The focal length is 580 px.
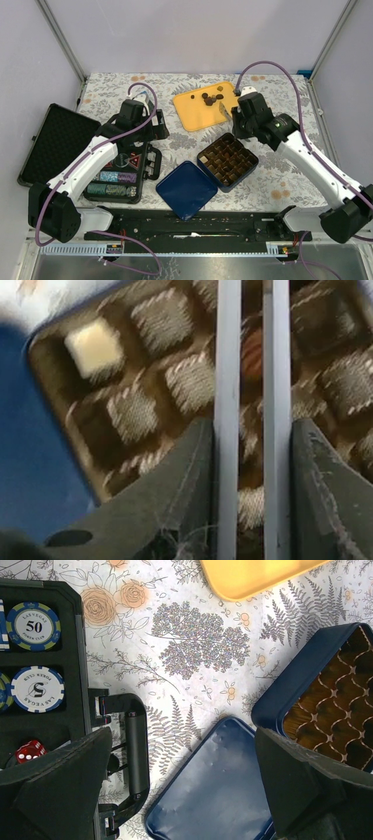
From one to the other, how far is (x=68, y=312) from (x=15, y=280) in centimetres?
8.1

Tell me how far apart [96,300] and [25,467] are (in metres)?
0.140

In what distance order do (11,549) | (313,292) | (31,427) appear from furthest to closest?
(31,427) > (313,292) > (11,549)

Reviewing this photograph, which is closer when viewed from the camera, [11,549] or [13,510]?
[11,549]

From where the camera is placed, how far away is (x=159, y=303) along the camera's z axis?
0.334m

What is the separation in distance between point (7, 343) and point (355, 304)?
0.222 metres

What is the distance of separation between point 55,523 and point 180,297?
17.5cm

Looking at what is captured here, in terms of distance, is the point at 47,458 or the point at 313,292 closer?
the point at 313,292

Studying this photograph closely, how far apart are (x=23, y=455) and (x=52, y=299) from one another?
0.104 meters

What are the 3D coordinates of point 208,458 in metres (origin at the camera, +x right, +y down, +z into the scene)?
(0.005, 0.007, 0.116)

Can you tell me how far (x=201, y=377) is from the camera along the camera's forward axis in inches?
13.43

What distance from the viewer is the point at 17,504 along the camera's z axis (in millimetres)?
404

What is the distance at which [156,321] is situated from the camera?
339mm

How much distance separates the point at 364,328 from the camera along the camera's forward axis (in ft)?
0.961

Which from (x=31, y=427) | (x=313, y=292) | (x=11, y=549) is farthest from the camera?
(x=31, y=427)

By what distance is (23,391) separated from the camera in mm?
387

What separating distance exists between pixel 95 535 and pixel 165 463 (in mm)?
34

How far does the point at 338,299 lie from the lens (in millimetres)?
299

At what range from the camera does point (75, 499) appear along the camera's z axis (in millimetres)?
396

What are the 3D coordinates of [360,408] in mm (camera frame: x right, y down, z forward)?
(96, -6, 311)

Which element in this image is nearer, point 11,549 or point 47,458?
point 11,549

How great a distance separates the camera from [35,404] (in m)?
0.387

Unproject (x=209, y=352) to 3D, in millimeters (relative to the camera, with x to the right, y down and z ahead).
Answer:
(14, -40, 335)
